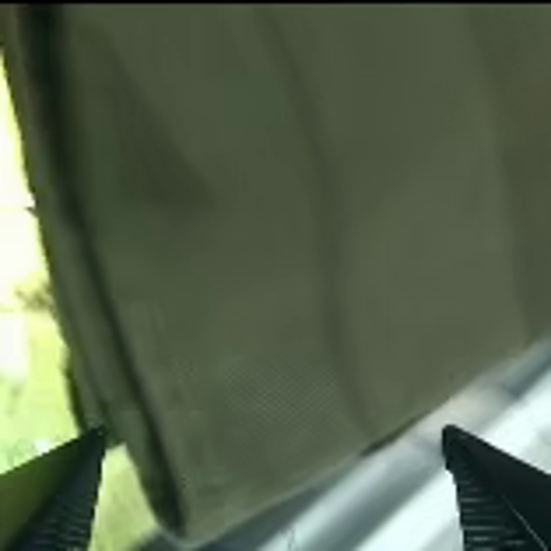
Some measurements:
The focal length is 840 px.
### Looking at this photo, what's the depth of the point at (521, 443)?
A. 36.3 cm B. 20.1 cm C. 11.1 cm
A

### what is distance of the point at (352, 507) to the camera
A. 101.2 cm B. 184.3 cm C. 55.5 cm D. 30.5 cm
D

### Which has the larger depth value, the point at (135, 549) or the point at (507, 398)?
A. the point at (507, 398) B. the point at (135, 549)
A

### Guess how far the point at (43, 398) is from the lens.
A. 33.1 cm B. 22.1 cm
B

### Which is the more faraway one, the point at (279, 542) or the point at (493, 303)?
A. the point at (279, 542) B. the point at (493, 303)
B

